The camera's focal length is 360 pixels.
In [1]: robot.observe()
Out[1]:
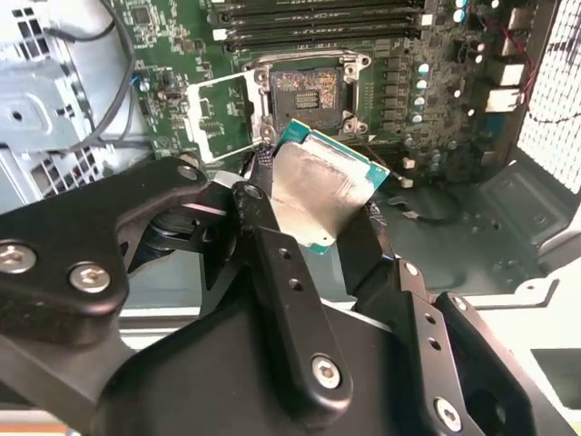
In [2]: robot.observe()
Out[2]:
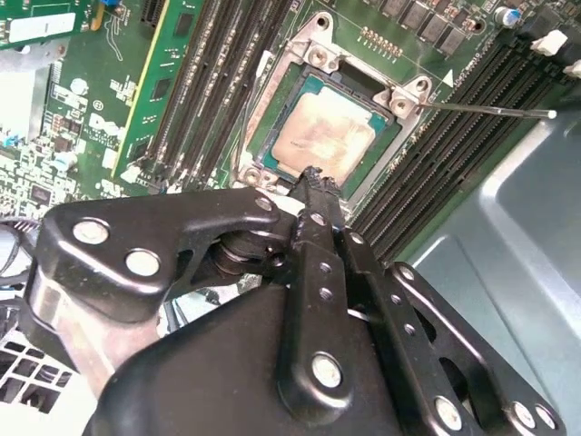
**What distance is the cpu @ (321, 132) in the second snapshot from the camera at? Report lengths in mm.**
180

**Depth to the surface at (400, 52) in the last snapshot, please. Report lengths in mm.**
165

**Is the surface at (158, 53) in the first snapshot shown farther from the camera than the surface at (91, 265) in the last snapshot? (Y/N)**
Y

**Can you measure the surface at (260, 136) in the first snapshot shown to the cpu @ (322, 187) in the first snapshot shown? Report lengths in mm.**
182

